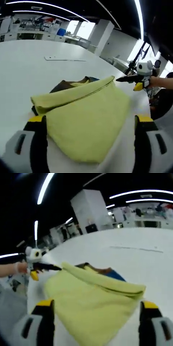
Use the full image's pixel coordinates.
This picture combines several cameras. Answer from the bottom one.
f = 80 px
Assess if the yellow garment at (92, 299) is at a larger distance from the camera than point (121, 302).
Yes
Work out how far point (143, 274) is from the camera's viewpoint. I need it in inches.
It's roughly 6.7 in from the lens.
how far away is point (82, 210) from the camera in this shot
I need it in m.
The camera is 2.552 m from point (82, 210).
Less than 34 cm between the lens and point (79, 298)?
Yes
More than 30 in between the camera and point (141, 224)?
Yes
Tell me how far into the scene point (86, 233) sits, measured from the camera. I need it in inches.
About 119.9 in from the camera.
